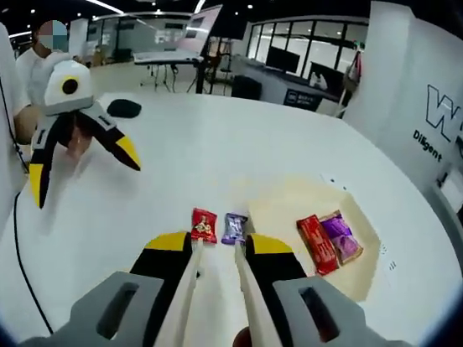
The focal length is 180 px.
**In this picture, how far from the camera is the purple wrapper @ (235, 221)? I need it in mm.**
I'd say 201mm.

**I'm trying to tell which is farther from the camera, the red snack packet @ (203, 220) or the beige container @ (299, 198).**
Looks like the beige container.

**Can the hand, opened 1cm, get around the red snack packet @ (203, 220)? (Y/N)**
N.

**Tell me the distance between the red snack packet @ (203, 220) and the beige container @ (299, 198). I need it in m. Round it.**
They're about 0.16m apart.

